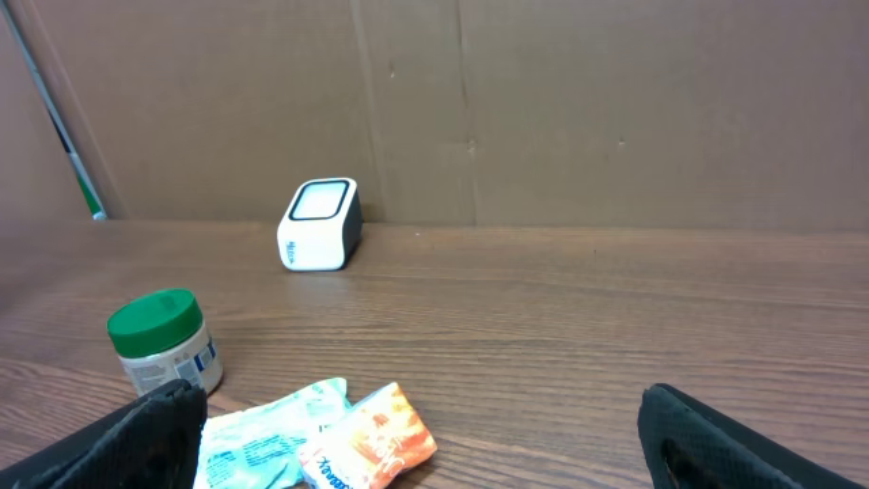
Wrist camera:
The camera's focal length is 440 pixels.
[request] Would you be wrong to say the jar near column 158, row 333 is in neither the centre nor the left of the picture?
[reply] Yes.
[request] To correct an aim that landed on the orange packet near column 378, row 442 when the jar near column 158, row 333 was the target, which way in the image should it move, left or right?
[reply] Left.
